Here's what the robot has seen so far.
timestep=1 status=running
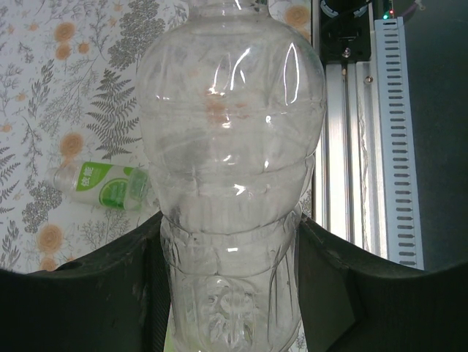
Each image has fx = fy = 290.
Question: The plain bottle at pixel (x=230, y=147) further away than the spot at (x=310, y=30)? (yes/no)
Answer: no

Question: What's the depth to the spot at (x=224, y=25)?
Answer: 0.072m

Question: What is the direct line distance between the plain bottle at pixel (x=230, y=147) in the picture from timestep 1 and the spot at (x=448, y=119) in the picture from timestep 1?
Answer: 0.430m

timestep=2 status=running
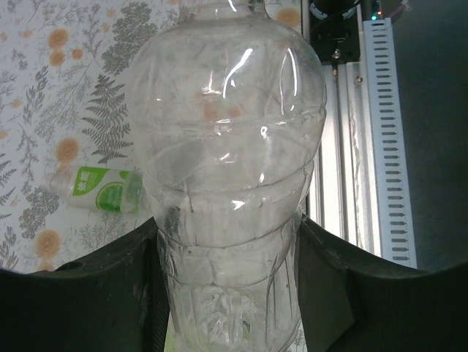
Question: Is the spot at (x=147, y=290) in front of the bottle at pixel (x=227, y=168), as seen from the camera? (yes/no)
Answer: no

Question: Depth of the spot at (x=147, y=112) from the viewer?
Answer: 0.077m

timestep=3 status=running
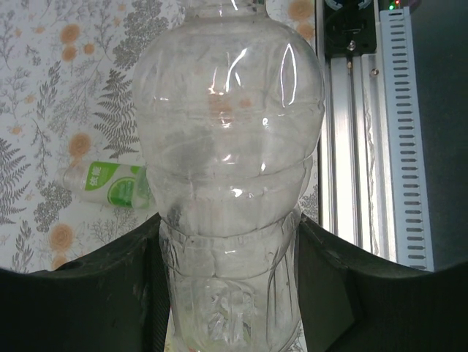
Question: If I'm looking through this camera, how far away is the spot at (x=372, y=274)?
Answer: 0.063m

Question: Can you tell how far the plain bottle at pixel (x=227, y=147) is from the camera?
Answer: 0.074m

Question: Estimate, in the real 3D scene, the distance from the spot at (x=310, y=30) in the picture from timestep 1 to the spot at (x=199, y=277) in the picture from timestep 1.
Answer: 0.457m

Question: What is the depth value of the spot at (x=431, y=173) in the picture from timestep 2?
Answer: 0.374m

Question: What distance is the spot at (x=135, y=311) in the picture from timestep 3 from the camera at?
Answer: 0.082m

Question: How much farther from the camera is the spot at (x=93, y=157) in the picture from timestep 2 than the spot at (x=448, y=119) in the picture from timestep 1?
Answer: 0.068m

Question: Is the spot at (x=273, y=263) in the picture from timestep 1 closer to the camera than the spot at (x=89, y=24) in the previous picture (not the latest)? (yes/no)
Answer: yes

